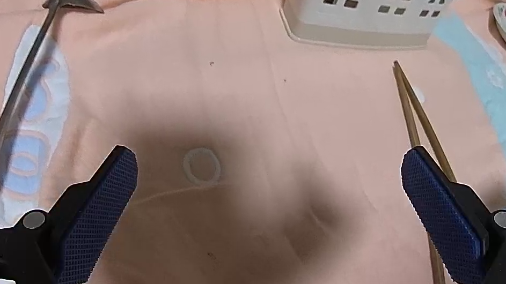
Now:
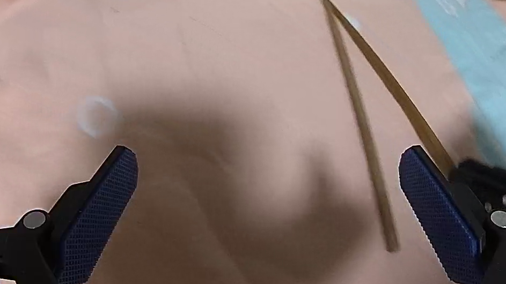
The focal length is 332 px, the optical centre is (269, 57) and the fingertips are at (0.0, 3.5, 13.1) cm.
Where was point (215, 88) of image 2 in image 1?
[307, 151]
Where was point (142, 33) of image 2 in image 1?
[239, 90]
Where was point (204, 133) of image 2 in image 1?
[296, 190]
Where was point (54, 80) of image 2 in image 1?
[153, 125]
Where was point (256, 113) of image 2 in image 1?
[338, 174]
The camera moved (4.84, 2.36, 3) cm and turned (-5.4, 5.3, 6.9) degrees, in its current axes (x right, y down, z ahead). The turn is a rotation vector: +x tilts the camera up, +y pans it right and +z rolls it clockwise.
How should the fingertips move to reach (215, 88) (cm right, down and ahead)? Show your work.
Same point in image 1: (307, 151)
Lens distortion: small
Without the rotation = (307, 151) rotated by (5.4, -5.3, -6.9) degrees = (285, 114)
Parallax in x = 285 - 215 = 70 px
Pixels from centre = 285 - 269 = 16 px
Depth = (focal length · move right - pixels from centre · move ahead) / parallax = (332 · 4.84 - 16 · 3) / 70 = (1606.88 - 48) / 70 = 1558.88 / 70 = 22.3 cm
Right of the camera = (x - centre x) · depth / focal length = (215 - 269) · 22.3 / 332 = -3.6 cm
Down from the camera = (y - centre y) · depth / focal length = (88 - 57) · 22.3 / 332 = 2.1 cm
From the fingertips = (right, down, depth) - fingertips = (-3.6, 2.1, 22.3) - (0.0, 3.5, 13.1) = (-3.6, -1.4, 9.2) cm
Between the fingers? no
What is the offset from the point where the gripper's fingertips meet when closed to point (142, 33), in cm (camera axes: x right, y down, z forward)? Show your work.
Same point in image 1: (239, 90)
Lens distortion: too large to triangulate
Depth ≈ 23.6 cm
Right of the camera ≈ -9.5 cm
Down from the camera ≈ -1.8 cm
From the fingertips = (right, down, depth) - fingertips = (-9.5, -1.8, 23.6) - (0.0, 3.5, 13.1) = (-9.5, -5.3, 10.5) cm
Between the fingers? no
